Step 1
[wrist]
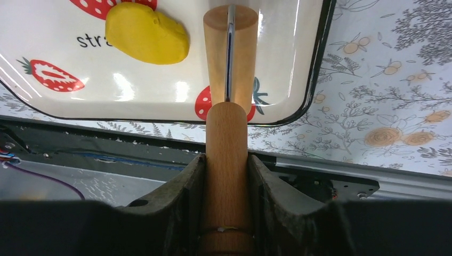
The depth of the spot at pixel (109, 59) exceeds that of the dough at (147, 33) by 0.044 m.
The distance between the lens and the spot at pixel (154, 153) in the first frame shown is 0.384 m.
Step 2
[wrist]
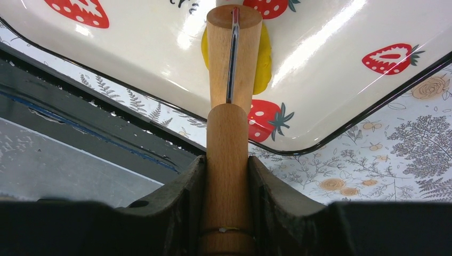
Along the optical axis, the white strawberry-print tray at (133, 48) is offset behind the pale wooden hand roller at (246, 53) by 0.051 m.
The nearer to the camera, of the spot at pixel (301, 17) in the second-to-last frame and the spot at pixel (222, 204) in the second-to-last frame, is the spot at pixel (222, 204) in the second-to-last frame.
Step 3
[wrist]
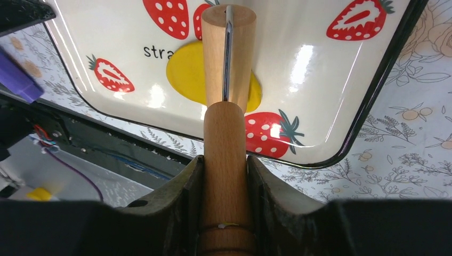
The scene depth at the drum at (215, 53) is 0.170 m.
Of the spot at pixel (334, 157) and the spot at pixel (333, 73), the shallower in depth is the spot at pixel (333, 73).
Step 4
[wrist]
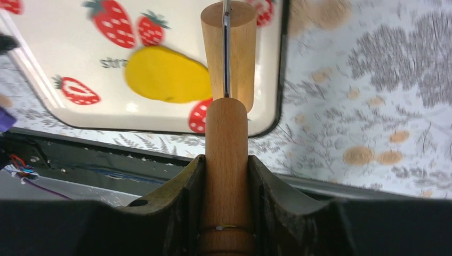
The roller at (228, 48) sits 0.156 m from the camera.
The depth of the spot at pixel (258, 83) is 0.276 m.
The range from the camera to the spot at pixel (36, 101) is 0.370 m.
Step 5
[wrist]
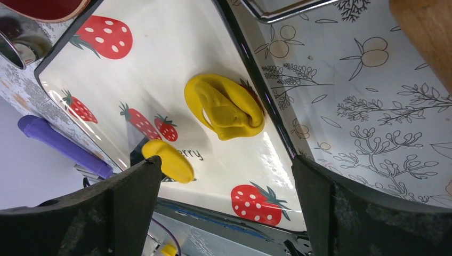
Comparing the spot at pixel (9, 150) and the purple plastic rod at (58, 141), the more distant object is the spot at pixel (9, 150).
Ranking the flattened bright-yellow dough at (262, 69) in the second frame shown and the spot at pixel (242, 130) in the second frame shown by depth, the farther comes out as the flattened bright-yellow dough at (262, 69) in the second frame shown.
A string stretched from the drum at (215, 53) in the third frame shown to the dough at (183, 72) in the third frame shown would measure 0.089 m.
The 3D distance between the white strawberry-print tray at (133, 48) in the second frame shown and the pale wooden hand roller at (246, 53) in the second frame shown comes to 0.118 m.
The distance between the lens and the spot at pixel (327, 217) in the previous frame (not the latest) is 0.034 m.
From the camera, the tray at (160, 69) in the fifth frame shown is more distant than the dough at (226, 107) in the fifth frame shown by 0.037 m.
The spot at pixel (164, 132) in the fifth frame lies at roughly 0.265 m from the camera.
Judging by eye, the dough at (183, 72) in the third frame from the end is 0.249 m from the camera.
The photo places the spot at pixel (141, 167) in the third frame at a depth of 0.424 m.
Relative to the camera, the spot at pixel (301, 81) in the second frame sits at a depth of 0.230 m.
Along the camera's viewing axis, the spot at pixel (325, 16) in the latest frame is 0.107 m out.
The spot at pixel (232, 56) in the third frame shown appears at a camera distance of 0.166 m.
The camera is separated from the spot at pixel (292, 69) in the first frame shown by 0.222 m.
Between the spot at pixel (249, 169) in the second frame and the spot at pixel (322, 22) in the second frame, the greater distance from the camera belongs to the spot at pixel (322, 22) in the second frame.
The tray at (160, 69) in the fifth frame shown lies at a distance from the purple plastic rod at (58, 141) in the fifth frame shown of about 0.461 m.
